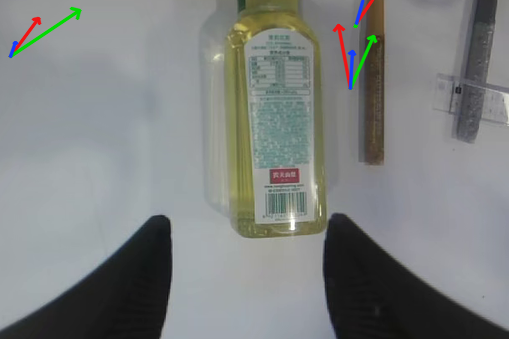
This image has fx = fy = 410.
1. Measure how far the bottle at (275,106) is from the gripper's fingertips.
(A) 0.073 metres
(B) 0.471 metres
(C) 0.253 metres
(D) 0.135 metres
(D)
